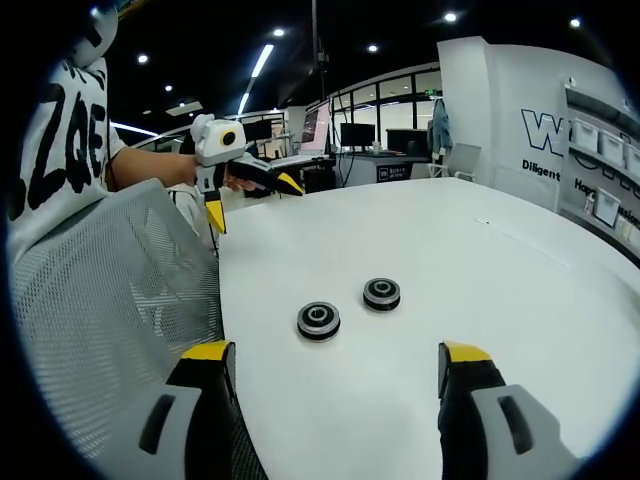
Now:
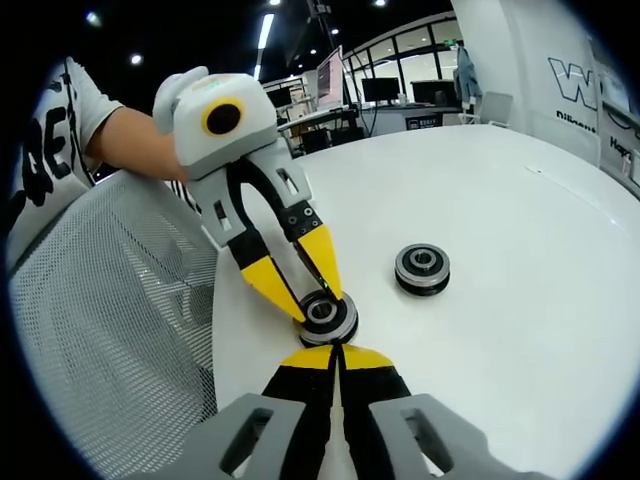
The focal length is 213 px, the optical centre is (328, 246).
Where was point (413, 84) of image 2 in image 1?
[388, 131]
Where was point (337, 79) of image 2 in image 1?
[322, 130]
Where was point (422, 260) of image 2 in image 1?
[382, 288]
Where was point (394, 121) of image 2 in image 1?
[366, 168]
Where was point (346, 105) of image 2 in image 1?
[327, 155]
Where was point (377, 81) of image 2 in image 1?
[355, 126]
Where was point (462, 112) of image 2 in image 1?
[431, 162]
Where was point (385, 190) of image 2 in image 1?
[355, 237]
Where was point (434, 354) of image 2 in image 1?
[391, 345]
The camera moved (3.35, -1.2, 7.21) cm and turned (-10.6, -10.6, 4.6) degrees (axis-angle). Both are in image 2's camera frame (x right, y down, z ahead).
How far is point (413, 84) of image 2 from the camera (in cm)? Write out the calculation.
Same point in image 1: (388, 131)
Lens distortion: too large to triangulate
Depth by eye ≈ 213.5 cm
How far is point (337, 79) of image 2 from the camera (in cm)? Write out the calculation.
Same point in image 1: (322, 130)
Lens distortion: too large to triangulate
Depth by eye ≈ 56.6 cm
